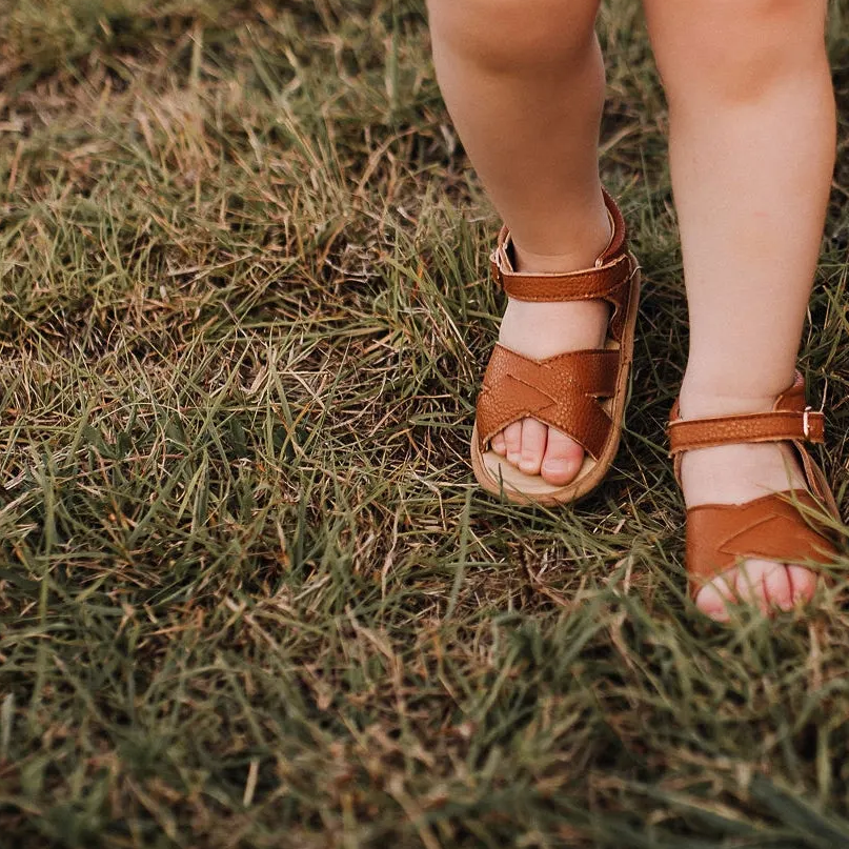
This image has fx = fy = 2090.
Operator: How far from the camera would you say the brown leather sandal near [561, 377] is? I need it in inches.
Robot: Somewhere near 32.0 inches.
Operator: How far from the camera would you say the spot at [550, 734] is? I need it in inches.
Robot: Somewhere near 26.4 inches.
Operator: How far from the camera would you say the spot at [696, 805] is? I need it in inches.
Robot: Somewhere near 25.1 inches.
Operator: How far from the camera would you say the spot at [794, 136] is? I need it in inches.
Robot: Somewhere near 28.9 inches.
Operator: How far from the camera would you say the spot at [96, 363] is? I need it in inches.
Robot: Somewhere near 34.4 inches.
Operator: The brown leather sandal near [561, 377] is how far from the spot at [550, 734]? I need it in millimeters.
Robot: approx 184 millimeters
